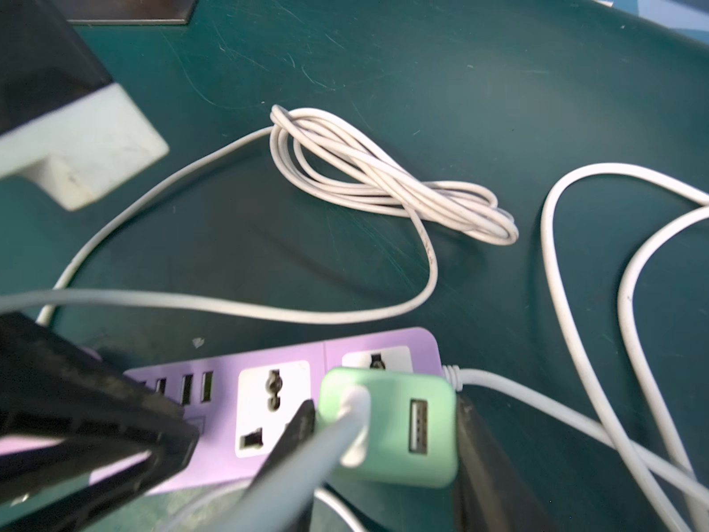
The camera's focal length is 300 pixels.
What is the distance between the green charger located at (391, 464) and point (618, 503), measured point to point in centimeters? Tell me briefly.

Around 15.1 centimetres.

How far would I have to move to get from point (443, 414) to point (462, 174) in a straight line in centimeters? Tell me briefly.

Just about 17.9 centimetres.

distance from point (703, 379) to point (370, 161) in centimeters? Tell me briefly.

approx 22.3 centimetres

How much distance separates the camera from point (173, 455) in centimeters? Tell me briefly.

12.4 centimetres, roughly.

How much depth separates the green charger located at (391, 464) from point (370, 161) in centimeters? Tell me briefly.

Roughly 7.3 centimetres.

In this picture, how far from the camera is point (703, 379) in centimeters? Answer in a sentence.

Point (703, 379) sits about 15.9 centimetres away.

